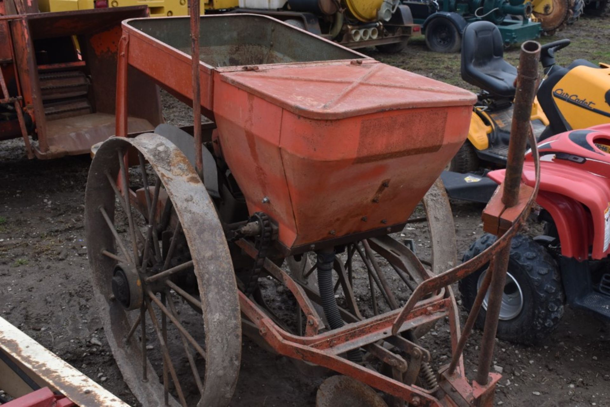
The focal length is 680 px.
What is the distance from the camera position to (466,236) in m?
4.70

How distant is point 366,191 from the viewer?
2430mm

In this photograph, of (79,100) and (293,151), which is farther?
(79,100)

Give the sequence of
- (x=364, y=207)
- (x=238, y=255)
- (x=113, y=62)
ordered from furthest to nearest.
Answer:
(x=113, y=62), (x=238, y=255), (x=364, y=207)

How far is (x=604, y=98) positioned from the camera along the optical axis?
403 centimetres

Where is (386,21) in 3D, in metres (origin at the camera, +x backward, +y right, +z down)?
(-10.74, 1.29, -2.86)

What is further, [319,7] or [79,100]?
[319,7]

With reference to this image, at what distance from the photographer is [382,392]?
2938mm

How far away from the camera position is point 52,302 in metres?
3.70

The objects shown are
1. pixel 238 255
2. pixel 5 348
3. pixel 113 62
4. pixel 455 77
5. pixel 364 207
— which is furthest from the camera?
pixel 455 77

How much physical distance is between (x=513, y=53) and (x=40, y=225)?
8.77 m

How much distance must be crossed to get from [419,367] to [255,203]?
86 cm

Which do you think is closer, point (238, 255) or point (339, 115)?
point (339, 115)

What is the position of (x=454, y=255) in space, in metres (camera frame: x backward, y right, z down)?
(-3.04, 0.67, 0.23)

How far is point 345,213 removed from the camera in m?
2.48

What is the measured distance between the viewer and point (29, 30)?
459cm

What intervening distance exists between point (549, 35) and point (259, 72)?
11613mm

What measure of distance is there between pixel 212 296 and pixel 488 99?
3732mm

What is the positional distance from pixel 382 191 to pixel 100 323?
72.5 inches

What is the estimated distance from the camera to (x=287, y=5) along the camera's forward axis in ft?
31.9

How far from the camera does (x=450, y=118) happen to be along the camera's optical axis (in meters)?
2.38

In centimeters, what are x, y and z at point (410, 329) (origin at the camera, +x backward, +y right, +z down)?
(-266, 41, 49)

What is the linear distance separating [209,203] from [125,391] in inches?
45.4
